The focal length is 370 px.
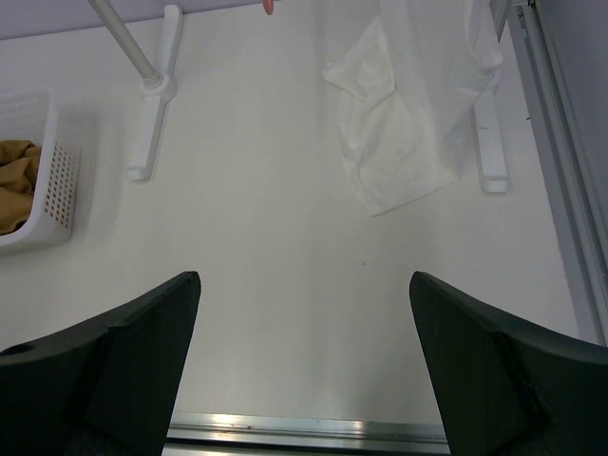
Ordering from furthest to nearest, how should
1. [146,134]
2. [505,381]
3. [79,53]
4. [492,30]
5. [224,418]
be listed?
[79,53]
[146,134]
[224,418]
[492,30]
[505,381]

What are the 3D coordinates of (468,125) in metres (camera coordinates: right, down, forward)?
(0.229, -0.151, 0.525)

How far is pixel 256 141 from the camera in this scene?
0.583m

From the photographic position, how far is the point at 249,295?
1.626 feet

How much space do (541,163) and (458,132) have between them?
11.9 centimetres

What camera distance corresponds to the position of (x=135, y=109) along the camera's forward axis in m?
0.652

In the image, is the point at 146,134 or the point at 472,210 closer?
the point at 472,210

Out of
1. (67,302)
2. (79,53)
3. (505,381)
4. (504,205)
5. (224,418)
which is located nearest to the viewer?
(505,381)

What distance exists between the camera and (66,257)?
56.4 centimetres

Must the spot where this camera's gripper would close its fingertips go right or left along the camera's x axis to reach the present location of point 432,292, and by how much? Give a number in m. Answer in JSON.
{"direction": "right", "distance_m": 0.044}

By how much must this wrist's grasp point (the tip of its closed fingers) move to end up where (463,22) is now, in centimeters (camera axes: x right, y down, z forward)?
(14.0, -20.6, 17.8)

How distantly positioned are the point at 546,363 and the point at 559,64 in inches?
26.41

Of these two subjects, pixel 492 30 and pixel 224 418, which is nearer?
pixel 492 30

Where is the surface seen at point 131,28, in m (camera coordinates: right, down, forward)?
(-0.351, -0.407, 0.733)

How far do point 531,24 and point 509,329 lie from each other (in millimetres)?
711

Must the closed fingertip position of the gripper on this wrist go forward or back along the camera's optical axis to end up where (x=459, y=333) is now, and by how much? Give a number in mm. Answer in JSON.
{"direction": "back", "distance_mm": 46}

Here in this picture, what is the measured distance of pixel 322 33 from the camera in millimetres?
643

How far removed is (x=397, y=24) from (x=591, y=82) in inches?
10.96

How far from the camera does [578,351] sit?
2.83 inches

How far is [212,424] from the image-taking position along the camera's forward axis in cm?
44.6

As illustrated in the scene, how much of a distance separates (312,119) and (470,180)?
25.2 centimetres

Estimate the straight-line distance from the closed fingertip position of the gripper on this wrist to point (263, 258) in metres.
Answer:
0.367

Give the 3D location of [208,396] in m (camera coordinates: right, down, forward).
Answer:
(-0.123, 0.204, 0.459)

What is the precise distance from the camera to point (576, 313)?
1.398 ft

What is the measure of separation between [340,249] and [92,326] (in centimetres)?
41.7

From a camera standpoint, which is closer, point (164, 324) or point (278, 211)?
point (164, 324)

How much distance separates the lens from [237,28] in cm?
68.3
